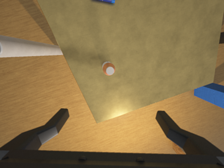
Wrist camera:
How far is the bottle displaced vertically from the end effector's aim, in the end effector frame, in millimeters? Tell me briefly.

3 mm up relative to the gripper axis.

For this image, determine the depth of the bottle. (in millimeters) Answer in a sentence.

I'd say 321 mm.

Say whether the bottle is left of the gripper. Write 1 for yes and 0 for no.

1

